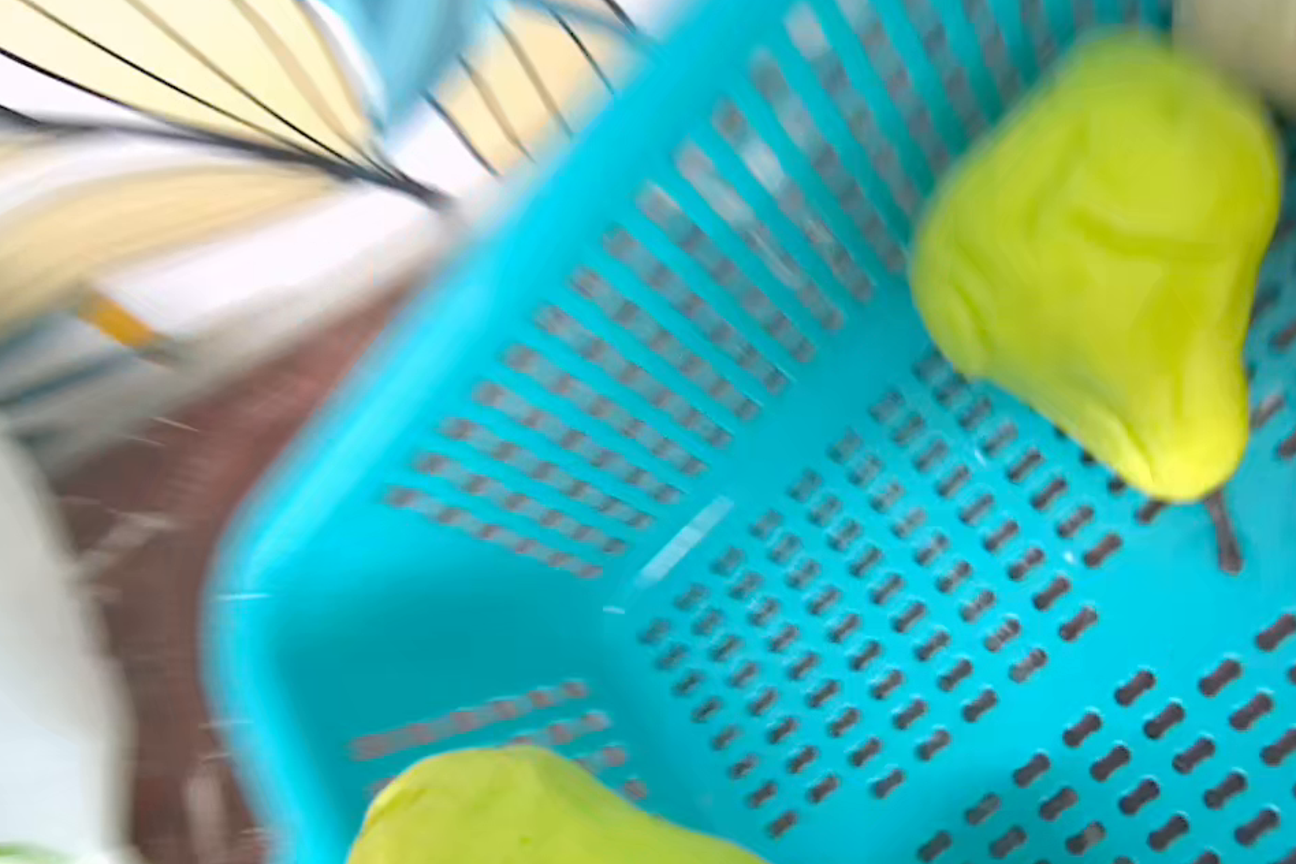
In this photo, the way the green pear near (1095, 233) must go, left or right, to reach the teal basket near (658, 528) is left.
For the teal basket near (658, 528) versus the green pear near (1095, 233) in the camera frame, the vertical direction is down.
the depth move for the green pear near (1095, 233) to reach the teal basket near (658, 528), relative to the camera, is farther
